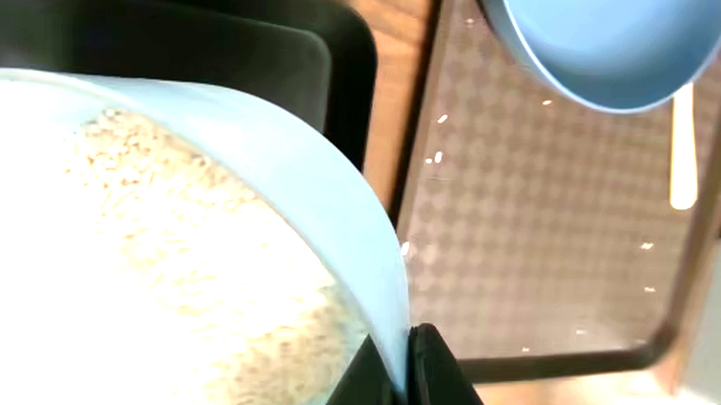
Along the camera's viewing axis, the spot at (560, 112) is 30.5 cm out.
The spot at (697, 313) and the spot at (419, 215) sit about 32.2 cm from each other.
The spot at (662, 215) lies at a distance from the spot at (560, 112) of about 14.8 cm.
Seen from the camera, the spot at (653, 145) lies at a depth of 34.2 cm.
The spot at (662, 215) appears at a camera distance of 36.3 cm.
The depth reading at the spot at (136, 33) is 21.4 cm.
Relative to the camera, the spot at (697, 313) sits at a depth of 40.9 cm.
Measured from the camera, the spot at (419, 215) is 28.5 cm away.
